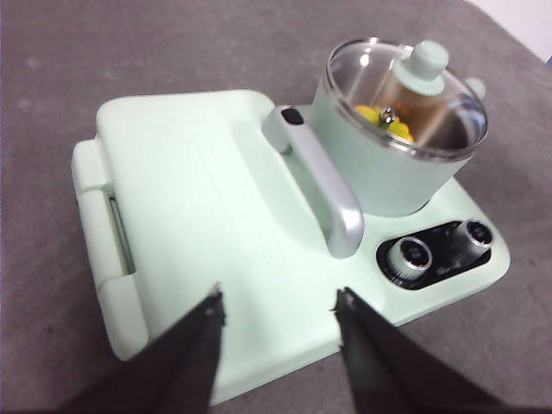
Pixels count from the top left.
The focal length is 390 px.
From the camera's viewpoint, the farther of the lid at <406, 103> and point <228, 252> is the lid at <406, 103>.
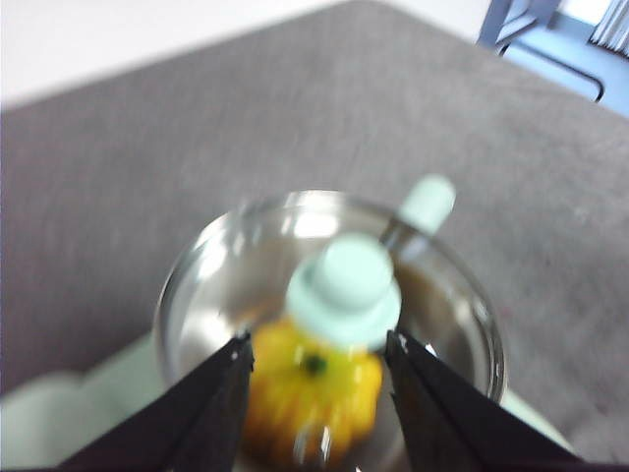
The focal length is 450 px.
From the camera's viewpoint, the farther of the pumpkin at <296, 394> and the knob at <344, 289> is the pumpkin.
